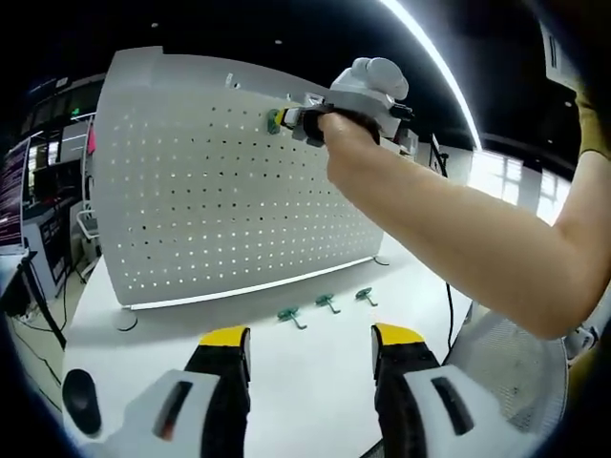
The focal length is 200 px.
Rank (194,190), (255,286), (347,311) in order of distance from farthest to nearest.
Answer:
1. (255,286)
2. (347,311)
3. (194,190)

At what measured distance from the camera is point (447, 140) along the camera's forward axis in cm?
407.5

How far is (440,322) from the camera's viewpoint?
33.7 cm

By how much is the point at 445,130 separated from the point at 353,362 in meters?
5.356

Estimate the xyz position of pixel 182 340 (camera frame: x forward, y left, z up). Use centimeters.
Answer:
(23.2, 19.4, -16.4)

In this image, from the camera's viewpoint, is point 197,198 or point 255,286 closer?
point 197,198

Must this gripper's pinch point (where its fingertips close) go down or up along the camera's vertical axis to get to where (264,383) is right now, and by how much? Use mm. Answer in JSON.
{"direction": "down", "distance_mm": 142}

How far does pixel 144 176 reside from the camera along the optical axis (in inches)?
8.19

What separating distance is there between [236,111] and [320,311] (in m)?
0.378

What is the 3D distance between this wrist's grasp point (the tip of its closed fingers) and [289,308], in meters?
0.237

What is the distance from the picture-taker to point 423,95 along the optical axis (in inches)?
101.09

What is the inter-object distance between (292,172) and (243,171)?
93mm

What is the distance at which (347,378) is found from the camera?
0.223 m

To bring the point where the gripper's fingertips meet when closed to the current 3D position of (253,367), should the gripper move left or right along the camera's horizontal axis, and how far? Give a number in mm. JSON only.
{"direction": "left", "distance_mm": 74}

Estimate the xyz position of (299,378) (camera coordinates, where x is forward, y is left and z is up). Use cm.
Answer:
(21.8, 1.4, -19.3)

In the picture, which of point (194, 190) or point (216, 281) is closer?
point (194, 190)

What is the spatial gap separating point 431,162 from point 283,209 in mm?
1981

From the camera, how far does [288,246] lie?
1.349 ft

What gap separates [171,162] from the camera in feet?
0.748

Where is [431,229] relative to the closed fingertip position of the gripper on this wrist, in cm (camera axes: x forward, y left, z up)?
(0.1, -9.0, 5.3)

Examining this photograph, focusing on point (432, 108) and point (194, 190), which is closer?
point (194, 190)

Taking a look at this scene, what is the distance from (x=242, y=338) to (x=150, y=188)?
0.264 m

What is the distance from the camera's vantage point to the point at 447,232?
0.387ft

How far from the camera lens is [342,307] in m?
0.382

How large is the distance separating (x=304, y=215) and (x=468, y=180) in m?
5.797

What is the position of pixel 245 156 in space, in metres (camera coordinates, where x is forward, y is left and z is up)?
(0.295, 0.102, 0.122)

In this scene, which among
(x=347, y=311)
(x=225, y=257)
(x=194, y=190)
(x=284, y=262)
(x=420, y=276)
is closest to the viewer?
(x=194, y=190)
